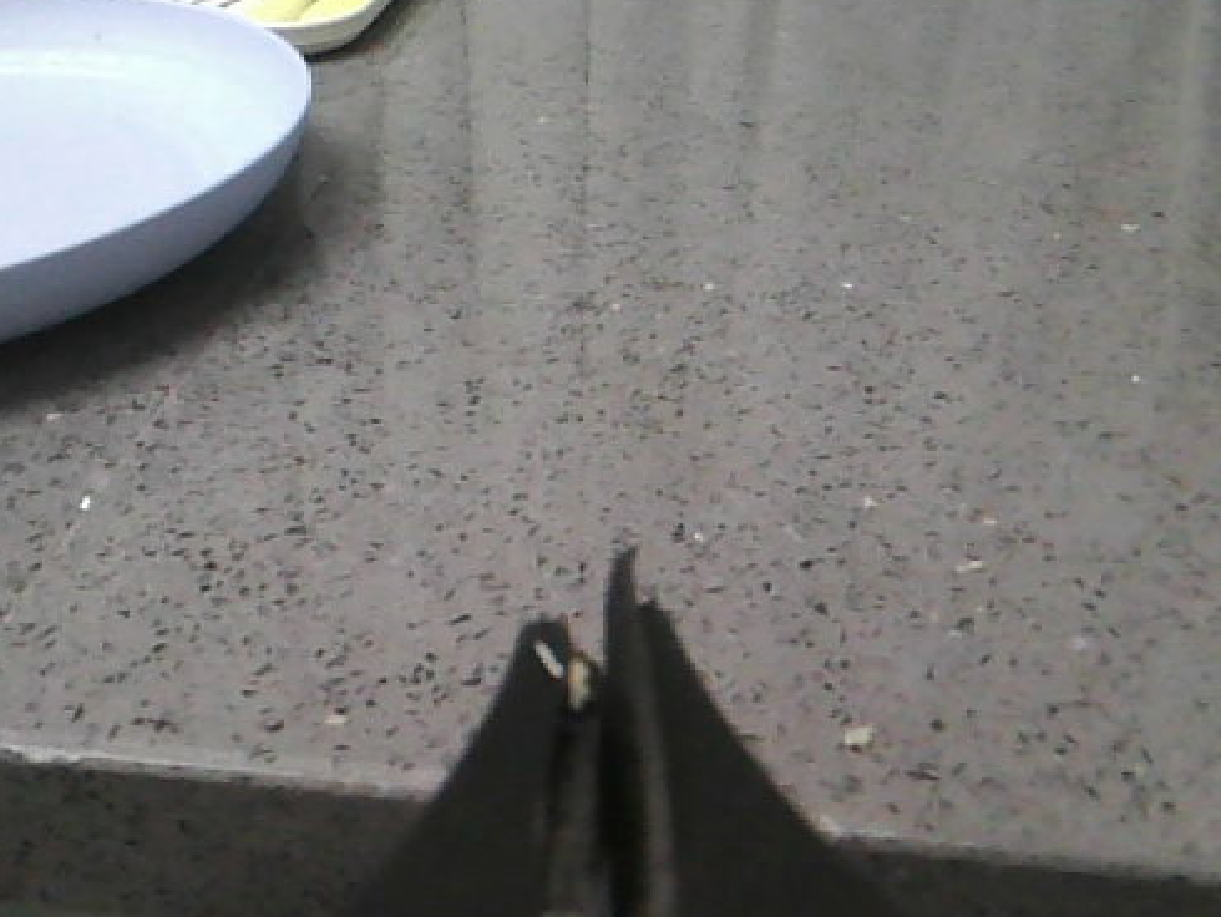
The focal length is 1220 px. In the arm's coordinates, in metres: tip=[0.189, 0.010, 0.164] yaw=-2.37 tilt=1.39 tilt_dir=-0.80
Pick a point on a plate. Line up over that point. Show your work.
Plate: at (11, 155)
Going straight down, the gripper lands: below the picture
Error right in the picture ~ -0.170 m
Error up in the picture ~ 0.261 m
Picture right, in the arm's axes = (cos(yaw), sin(yaw)) = (cos(-2.37), sin(-2.37)) = (-0.717, -0.697)
Picture up, in the arm's axes = (-sin(yaw), cos(yaw)) = (0.697, -0.717)
Move = error right * picture right + error up * picture up = -0.170 * (-0.717, -0.697) + 0.261 * (0.697, -0.717) = (0.304, -0.069) m
Goal = tip + move = (0.189, 0.010) + (0.304, -0.069) = (0.493, -0.059) m
Distance to move = sqrt(0.304**2 + (-0.069)**2) = 0.312 m
Lined up to begin with (within 0.02 m)? 0.312 >= 0.02, so no
